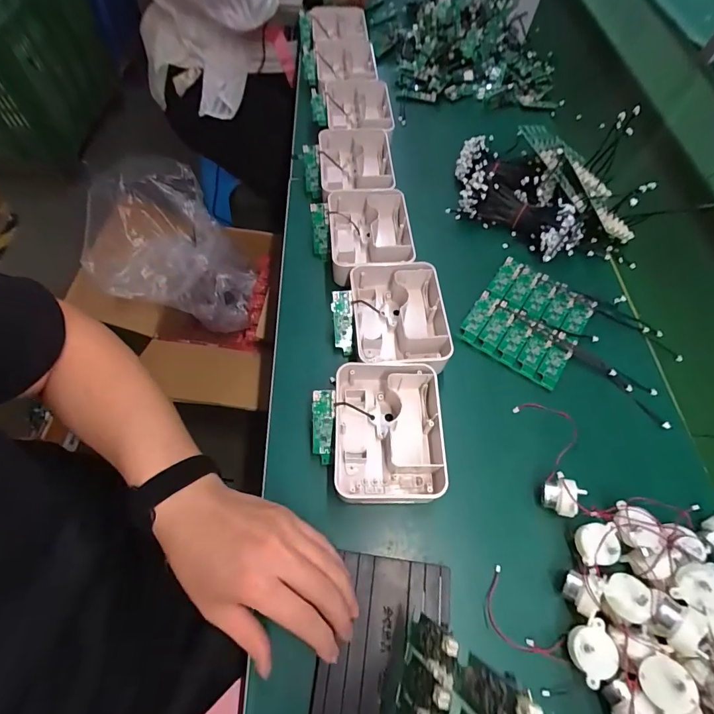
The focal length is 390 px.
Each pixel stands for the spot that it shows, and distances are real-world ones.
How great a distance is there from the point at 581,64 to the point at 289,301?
823 mm

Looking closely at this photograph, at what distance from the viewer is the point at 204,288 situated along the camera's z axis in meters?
0.956

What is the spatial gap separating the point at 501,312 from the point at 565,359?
0.087 metres

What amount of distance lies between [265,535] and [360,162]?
1.650ft

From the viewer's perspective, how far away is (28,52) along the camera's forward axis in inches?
48.01

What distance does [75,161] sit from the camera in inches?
57.35

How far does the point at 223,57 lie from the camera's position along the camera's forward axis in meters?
0.830

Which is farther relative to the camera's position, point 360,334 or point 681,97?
point 681,97

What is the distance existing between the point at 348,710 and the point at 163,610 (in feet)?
0.645

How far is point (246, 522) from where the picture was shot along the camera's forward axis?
291 millimetres

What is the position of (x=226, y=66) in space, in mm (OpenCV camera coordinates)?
(-281, -628, 850)

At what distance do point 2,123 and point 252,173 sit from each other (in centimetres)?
89.1

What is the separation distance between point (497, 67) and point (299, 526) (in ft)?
2.567

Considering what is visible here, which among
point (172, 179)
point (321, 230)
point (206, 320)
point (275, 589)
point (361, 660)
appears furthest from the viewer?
point (206, 320)

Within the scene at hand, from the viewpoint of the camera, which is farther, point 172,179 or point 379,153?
point 172,179

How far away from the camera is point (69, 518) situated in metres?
0.303

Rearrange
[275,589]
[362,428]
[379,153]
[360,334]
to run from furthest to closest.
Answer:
[379,153]
[360,334]
[362,428]
[275,589]

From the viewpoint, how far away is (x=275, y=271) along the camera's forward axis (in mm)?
1058

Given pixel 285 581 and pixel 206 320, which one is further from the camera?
pixel 206 320

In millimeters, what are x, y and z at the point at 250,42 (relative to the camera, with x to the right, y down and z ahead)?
(-222, -655, 818)

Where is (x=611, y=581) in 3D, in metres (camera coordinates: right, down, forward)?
(0.203, 0.179, 0.316)

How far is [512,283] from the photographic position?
19.41 inches

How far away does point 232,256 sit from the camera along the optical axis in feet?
3.393
